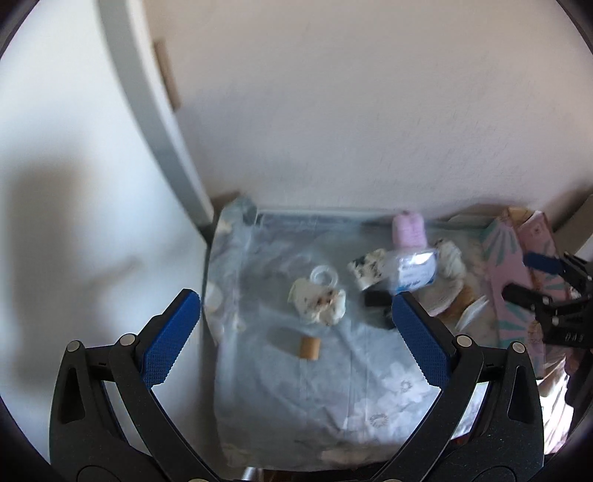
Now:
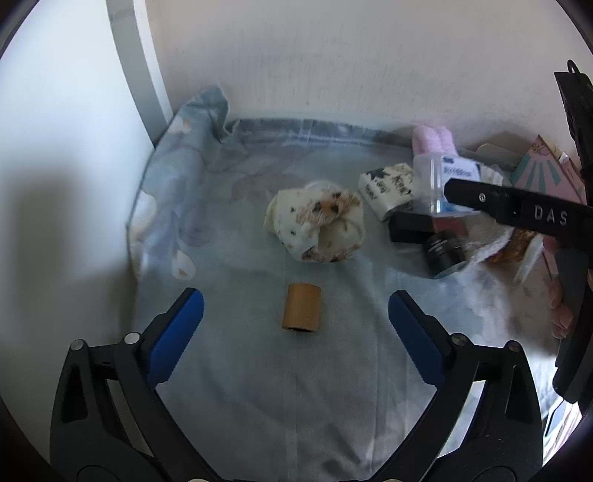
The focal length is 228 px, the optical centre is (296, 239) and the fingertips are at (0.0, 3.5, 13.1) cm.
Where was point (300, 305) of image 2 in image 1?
[308, 346]
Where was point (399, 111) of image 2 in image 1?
[385, 203]
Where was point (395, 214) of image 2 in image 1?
[368, 291]
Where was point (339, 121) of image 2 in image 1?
[337, 217]
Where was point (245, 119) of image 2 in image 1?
[269, 214]
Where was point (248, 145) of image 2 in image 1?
[271, 229]
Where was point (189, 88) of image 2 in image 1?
[223, 190]
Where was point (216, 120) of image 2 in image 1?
[247, 214]
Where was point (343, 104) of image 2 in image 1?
[341, 201]
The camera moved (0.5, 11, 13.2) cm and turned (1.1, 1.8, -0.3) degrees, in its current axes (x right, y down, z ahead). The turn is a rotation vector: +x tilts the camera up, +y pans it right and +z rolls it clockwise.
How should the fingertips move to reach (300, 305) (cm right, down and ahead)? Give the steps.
In image 1: (308, 346)
Lens distortion: too large to triangulate
Depth by eye ≈ 16.2 cm
Right of the camera = (x − centre x) × depth ÷ focal length = (300 − 296) × 16.2 ÷ 228 = 0.3 cm
Down from the camera = (y − centre y) × depth ÷ focal length = (305 − 239) × 16.2 ÷ 228 = 4.7 cm
Offset = (right, down, depth) − fingertips = (0.3, 4.7, 16.2) − (0.0, 3.5, 13.1) = (0.3, 1.2, 3.1) cm
Would the fingertips close on that exact spot? no
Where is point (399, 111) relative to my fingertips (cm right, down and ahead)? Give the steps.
In image 1: (385, 203)
Lens distortion: too large to triangulate
Depth by eye ≈ 22.6 cm
Right of the camera ≈ 12.7 cm
Down from the camera ≈ -15.7 cm
Offset = (right, down, depth) − fingertips = (12.7, -15.7, 22.6) − (0.0, 3.5, 13.1) = (12.7, -19.2, 9.5) cm
Would the fingertips close on that exact spot? no
